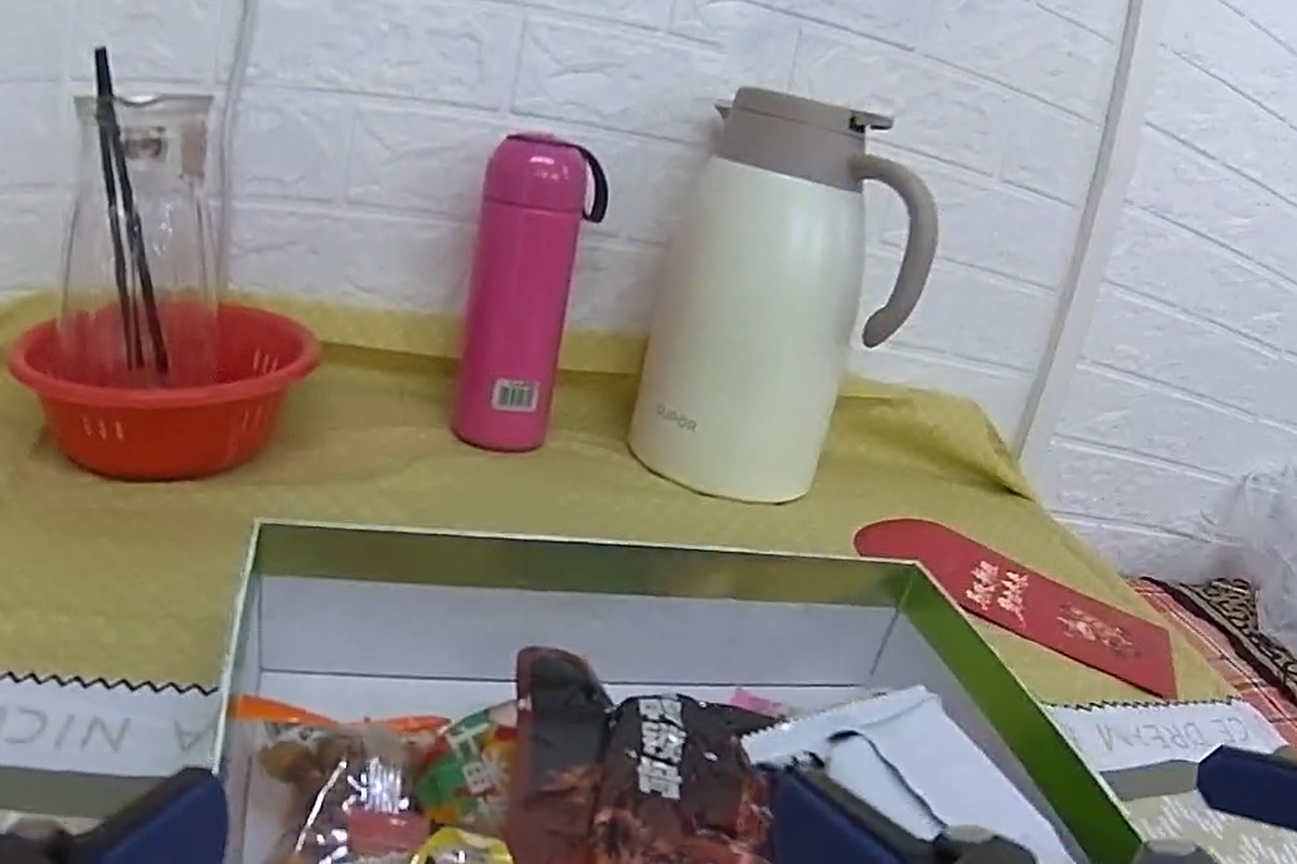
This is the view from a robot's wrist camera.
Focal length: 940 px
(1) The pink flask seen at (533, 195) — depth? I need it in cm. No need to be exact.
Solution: Roughly 53 cm.
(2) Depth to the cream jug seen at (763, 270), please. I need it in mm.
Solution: Its depth is about 535 mm.
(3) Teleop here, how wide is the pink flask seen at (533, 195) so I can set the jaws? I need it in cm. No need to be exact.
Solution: My estimate is 6 cm.
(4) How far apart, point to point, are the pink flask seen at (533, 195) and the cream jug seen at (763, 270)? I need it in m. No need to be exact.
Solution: My estimate is 0.15 m.
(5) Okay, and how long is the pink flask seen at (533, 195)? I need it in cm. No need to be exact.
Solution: Somewhere around 20 cm.
